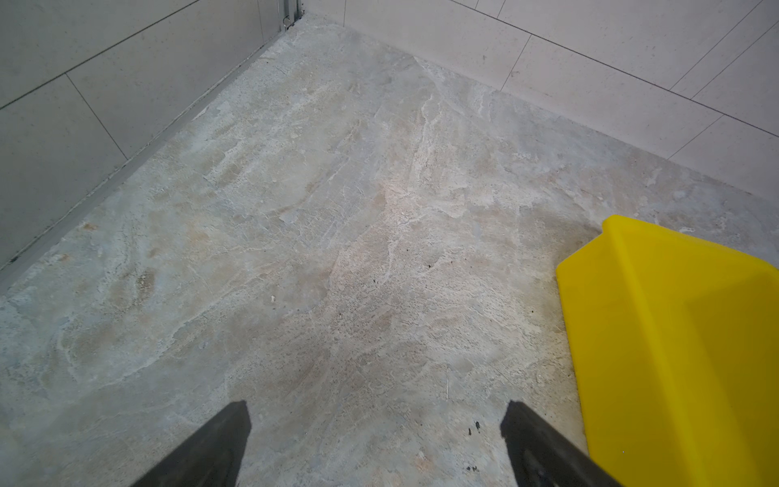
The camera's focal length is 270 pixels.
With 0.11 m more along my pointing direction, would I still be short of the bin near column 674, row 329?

yes

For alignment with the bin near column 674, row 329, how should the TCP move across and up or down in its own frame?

The gripper should go 302 mm right and 102 mm down.

